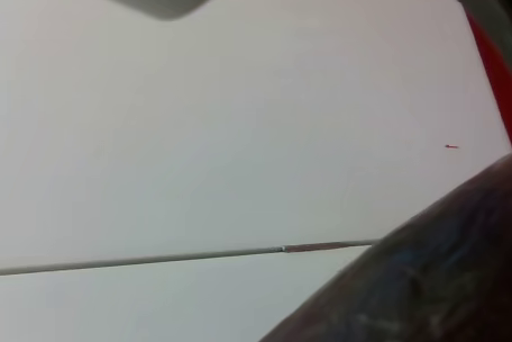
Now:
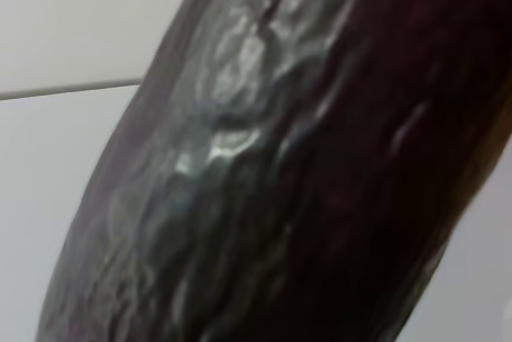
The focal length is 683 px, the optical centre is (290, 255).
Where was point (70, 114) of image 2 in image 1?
[172, 279]
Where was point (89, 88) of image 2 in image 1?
[189, 257]
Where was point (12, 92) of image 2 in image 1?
[127, 258]
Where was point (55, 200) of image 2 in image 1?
out of view
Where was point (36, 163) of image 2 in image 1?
[140, 321]
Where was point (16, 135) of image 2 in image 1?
[126, 295]
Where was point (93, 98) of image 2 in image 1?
[192, 266]
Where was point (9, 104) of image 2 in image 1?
[124, 268]
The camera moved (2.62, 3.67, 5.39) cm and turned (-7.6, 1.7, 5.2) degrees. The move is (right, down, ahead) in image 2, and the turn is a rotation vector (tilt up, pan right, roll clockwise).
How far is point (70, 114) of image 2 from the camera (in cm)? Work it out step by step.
Same point in image 1: (172, 279)
Lens distortion: small
Without the rotation = (172, 279) rotated by (7.6, -1.7, -5.2) degrees = (149, 200)
Disparity in y = 200 - 114 = 86 px
Pixels from centre = 200 - 255 = -55 px
Depth = (focal length * move down - pixels from centre * move ahead) / disparity = (683 * 3.67 - (-55) * 5.39) / 86 = (2506.61 - (-296.45)) / 86 = 2803.06 / 86 = 32.6 cm
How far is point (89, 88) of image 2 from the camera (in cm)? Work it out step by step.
Same point in image 1: (189, 257)
Lens distortion: small
Without the rotation = (189, 257) rotated by (7.6, -1.7, -5.2) degrees = (164, 176)
Disparity in y = 176 - 88 = 88 px
Pixels from centre = 176 - 255 = -79 px
Depth = (focal length * move down - pixels from centre * move ahead) / disparity = (683 * 3.67 - (-79) * 5.39) / 88 = (2506.61 - (-425.81)) / 88 = 2932.42 / 88 = 33.3 cm
